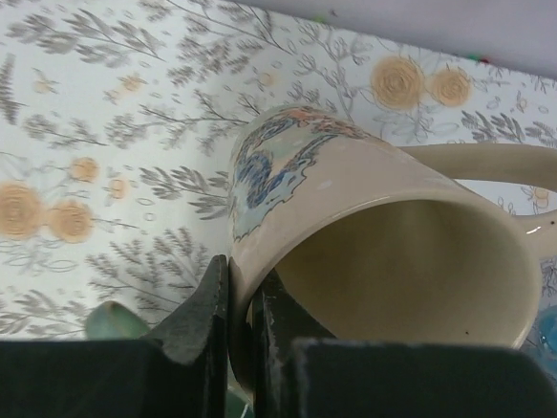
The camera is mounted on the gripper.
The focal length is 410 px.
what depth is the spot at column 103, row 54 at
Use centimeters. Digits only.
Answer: 28.4
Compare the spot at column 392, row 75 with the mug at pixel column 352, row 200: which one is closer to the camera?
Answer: mug at pixel column 352, row 200
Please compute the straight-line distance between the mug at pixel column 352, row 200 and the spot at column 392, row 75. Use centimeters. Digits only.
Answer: 24.0
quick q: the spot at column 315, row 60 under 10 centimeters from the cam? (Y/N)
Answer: N
